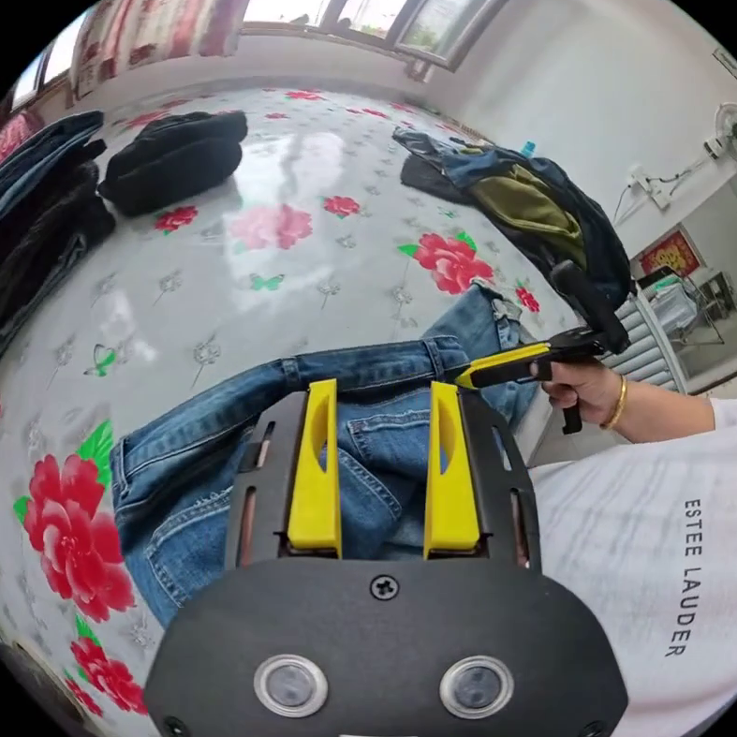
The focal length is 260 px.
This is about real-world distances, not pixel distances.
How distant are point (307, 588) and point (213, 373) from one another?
30.6cm

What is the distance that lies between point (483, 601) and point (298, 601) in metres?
0.040

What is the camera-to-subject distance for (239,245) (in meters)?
0.414

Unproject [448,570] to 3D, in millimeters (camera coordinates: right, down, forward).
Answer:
(17, 45, 46)

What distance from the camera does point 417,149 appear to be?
88.1cm

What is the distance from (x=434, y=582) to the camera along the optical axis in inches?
1.72

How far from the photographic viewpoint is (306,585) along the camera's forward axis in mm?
45

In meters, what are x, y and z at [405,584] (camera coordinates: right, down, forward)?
(0.007, 0.046, 0.044)

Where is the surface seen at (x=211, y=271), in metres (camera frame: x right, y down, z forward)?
(-0.260, -0.161, 0.376)

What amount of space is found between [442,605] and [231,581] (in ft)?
0.157

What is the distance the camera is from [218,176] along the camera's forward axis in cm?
45.7

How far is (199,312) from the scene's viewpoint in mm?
338

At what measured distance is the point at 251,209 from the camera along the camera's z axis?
1.521ft

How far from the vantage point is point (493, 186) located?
71.1 centimetres

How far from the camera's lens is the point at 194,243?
0.390 meters

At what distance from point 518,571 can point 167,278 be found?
20.18 inches
